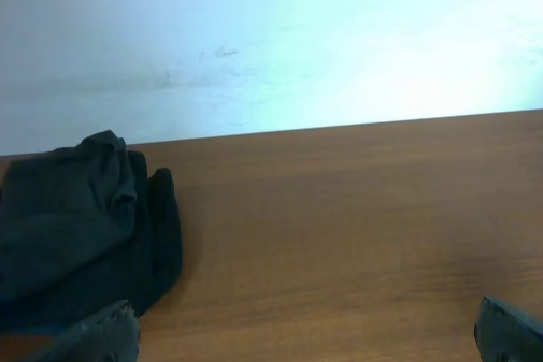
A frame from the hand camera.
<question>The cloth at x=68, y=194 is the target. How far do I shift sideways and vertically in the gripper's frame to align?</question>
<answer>left 0.295 m, then down 0.114 m</answer>
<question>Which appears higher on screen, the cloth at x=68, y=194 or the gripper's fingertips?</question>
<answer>the cloth at x=68, y=194</answer>
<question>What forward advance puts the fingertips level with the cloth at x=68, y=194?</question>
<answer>0.306 m</answer>
